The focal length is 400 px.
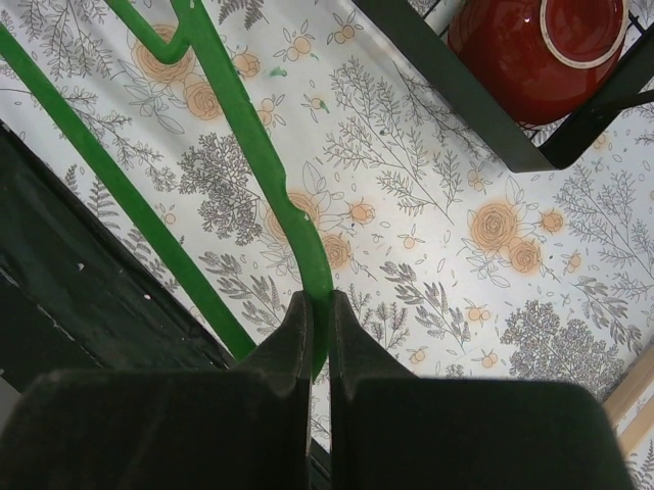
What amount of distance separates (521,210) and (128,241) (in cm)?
31.9

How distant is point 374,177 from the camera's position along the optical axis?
0.319 m

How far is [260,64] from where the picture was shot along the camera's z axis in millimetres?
293

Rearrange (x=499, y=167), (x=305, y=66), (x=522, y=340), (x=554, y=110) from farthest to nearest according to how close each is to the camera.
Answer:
1. (x=522, y=340)
2. (x=499, y=167)
3. (x=305, y=66)
4. (x=554, y=110)

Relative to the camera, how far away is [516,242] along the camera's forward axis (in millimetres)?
347

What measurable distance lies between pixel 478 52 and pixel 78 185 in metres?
0.292

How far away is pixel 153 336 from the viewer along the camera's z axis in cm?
30.8

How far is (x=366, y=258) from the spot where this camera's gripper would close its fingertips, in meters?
0.181

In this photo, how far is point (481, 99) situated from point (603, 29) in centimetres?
7.7

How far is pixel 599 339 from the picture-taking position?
37.6cm

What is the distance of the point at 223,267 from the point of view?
0.309 meters

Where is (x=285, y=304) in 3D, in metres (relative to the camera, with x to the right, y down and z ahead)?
(-0.033, 0.044, 0.321)

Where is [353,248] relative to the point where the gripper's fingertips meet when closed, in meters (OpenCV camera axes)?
(0.022, -0.020, 0.175)

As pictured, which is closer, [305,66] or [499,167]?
[305,66]

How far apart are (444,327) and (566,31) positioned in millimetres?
230

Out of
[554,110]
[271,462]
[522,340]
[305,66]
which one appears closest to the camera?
[271,462]

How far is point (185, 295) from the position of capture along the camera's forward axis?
30.6cm

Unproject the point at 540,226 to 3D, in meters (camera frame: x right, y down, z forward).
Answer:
(0.186, -0.021, 0.350)

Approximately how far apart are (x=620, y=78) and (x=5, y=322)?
0.486m

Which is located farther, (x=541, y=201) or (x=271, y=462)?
(x=541, y=201)

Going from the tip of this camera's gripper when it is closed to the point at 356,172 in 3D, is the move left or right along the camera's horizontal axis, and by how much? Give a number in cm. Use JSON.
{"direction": "right", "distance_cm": 2.4}

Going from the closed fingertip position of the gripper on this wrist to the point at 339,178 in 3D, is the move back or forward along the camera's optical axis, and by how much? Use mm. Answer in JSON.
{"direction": "forward", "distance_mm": 165}

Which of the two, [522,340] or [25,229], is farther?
[522,340]

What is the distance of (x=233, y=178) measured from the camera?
301 mm

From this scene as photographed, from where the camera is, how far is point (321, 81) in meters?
0.302

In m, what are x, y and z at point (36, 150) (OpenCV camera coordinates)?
(-0.202, -0.069, 0.276)

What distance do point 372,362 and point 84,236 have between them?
0.282 meters
